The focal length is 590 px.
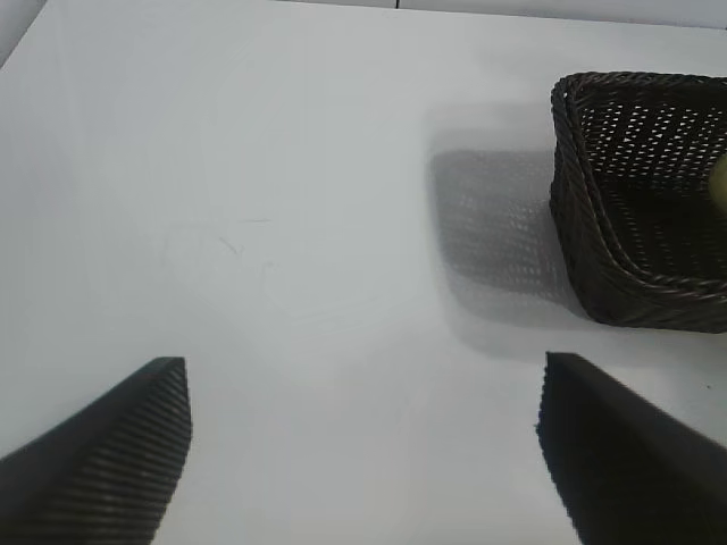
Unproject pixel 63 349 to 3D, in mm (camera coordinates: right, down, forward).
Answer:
(-195, 58, 375)

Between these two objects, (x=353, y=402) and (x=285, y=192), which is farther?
(x=285, y=192)

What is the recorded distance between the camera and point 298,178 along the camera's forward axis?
48.9cm

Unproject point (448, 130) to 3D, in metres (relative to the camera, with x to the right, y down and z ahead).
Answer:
(0.072, -0.119, 0.543)

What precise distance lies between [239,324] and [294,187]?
135mm

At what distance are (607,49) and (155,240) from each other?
516 millimetres

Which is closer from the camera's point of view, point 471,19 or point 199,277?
point 199,277

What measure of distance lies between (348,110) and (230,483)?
346mm

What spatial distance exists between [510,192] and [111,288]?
1.055ft

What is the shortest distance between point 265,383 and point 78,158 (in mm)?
258

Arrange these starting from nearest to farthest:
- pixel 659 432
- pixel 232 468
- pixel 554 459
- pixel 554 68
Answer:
pixel 659 432
pixel 554 459
pixel 232 468
pixel 554 68

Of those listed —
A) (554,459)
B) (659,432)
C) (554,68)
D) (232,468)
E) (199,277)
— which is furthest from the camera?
(554,68)

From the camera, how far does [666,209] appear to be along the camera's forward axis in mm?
488

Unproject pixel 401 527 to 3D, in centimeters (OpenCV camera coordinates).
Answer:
(1.7, 15.0, 32.7)

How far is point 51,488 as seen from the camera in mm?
71

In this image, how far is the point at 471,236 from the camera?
465 millimetres

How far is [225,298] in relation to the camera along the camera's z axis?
410 millimetres

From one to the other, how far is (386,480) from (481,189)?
0.260 m

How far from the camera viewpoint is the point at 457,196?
49.1cm

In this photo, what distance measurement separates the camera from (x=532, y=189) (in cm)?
50.5

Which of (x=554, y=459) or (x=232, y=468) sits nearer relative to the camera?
(x=554, y=459)

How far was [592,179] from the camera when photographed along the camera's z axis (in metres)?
0.386

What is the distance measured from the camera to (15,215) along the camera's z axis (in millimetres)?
439
